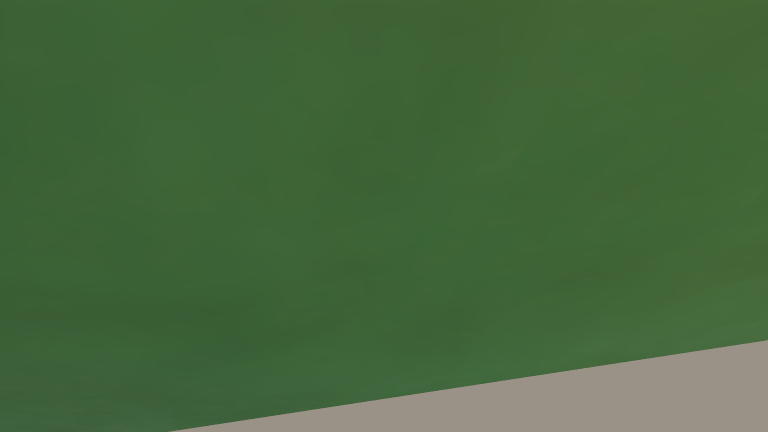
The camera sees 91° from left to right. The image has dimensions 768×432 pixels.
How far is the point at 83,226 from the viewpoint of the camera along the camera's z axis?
1.097 ft

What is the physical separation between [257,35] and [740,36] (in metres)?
0.333

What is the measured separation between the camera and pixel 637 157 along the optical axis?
0.358 metres

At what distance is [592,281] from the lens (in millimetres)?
560

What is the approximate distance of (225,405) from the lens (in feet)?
2.635

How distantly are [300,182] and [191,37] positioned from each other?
135 mm

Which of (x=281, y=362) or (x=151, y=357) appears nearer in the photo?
(x=151, y=357)

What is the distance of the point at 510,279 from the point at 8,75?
522mm

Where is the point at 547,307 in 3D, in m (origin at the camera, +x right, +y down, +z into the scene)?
(0.263, 0.147, 0.614)

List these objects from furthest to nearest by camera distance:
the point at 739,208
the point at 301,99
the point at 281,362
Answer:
the point at 281,362 > the point at 739,208 > the point at 301,99

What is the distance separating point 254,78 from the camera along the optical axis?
24.9cm

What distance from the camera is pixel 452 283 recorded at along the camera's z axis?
1.665ft

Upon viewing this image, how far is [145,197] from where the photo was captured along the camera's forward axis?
0.317 meters

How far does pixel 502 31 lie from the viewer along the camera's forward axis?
0.246 m

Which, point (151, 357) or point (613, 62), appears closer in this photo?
point (613, 62)

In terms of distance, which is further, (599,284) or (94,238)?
(599,284)

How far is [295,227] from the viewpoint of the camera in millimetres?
373

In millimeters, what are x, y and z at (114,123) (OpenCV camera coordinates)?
(-184, -63, 261)

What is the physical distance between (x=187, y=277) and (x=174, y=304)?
6.7 centimetres

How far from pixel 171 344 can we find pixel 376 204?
39.5 centimetres

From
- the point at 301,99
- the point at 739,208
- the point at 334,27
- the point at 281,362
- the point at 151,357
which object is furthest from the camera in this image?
the point at 281,362

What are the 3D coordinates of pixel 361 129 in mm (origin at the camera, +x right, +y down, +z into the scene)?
(-17, -66, 292)

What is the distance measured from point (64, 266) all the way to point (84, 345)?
0.664 ft
